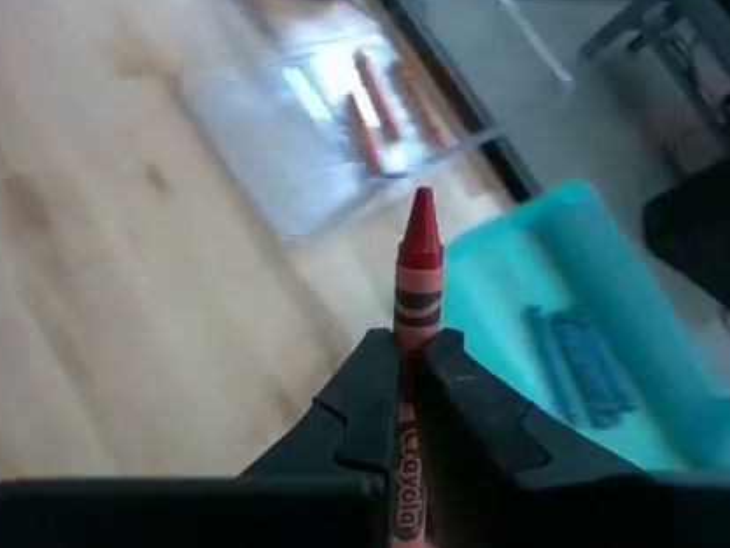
For the surface at [678, 382] versus the surface at [16, 60], the deeper object is the surface at [678, 382].
The distance separating the surface at [172, 435] and the surface at [678, 382] is roughly 36.3cm.
The distance from the camera to the surface at [638, 79] comes out to 298.7cm.
Between the surface at [375, 0] and the surface at [63, 400], the one that lies farther from the camera is the surface at [375, 0].
The distance from the camera to the surface at [172, 435] comes out to 26.1cm.
Looking through the camera, the surface at [16, 142] is about 28.0cm away.
The distance from the surface at [16, 60] to the surface at [16, 142] is 5.3cm.
A string stretched from the surface at [375, 0] to the surface at [63, 400] would measure 41.8cm.
